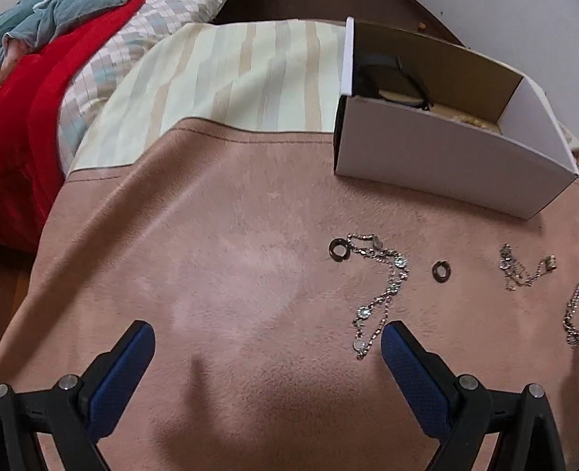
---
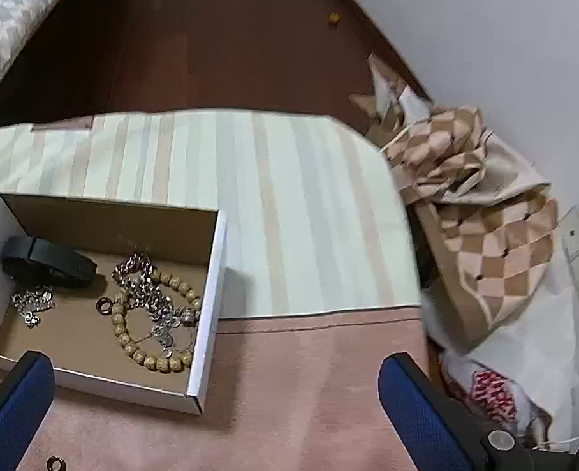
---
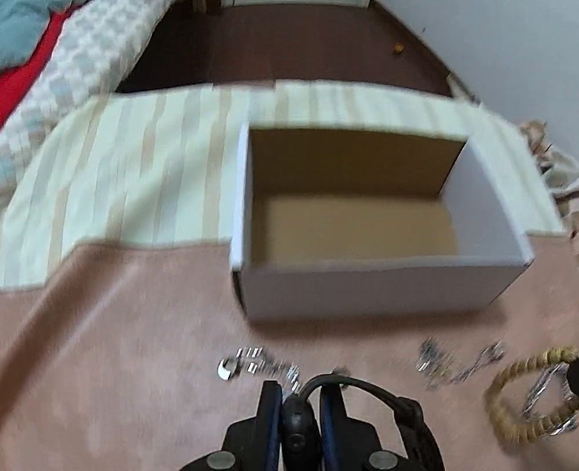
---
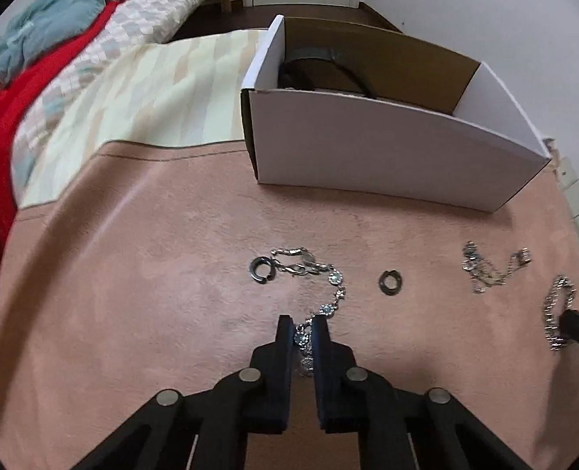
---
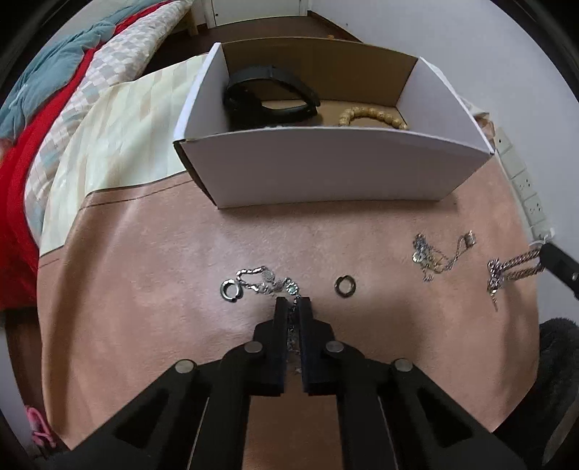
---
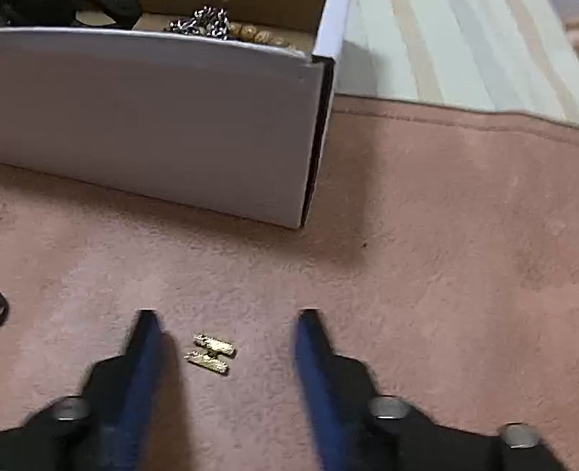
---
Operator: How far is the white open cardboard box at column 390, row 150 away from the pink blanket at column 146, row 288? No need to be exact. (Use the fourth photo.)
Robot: It's about 150 mm.
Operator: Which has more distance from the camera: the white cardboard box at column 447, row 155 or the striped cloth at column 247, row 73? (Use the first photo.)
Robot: The striped cloth is further.
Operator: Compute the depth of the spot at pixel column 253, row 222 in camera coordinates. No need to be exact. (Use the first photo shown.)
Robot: Approximately 177 mm.
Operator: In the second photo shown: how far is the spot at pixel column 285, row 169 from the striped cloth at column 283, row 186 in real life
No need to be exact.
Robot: ~21 mm
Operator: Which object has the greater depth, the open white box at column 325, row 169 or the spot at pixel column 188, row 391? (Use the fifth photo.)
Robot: Probably the open white box at column 325, row 169.
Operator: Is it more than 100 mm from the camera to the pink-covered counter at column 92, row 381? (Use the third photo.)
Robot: yep
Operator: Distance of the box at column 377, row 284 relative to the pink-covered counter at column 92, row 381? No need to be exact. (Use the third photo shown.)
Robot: About 194 mm, straight-line.
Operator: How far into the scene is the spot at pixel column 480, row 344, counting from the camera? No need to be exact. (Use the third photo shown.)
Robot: Maybe 223 mm.
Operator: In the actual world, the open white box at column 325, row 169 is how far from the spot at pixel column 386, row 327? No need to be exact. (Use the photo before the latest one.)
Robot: Estimated: 102 mm.
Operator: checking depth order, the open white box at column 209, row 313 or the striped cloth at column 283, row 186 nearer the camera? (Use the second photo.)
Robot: The open white box is nearer the lens.
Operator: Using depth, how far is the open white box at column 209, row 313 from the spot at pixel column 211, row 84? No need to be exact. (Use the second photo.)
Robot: Approximately 1112 mm.
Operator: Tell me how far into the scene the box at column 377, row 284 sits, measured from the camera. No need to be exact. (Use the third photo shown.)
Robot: It's roughly 201 mm from the lens.
